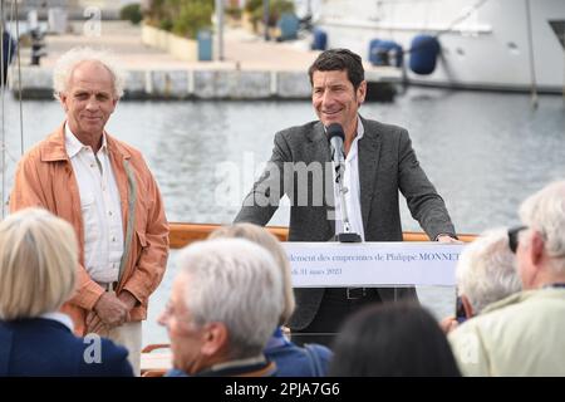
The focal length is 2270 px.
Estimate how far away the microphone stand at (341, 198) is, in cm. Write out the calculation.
Edges: (342, 154), (344, 242)
Actual size ≈ 29.9 cm
Size in pixels = sqrt((344 - 342)^2 + (242 - 154)^2) = 88 px
Depth = focal length * actual size / size in pixels = 2270 * 29.9 / 88 = 771.3 cm
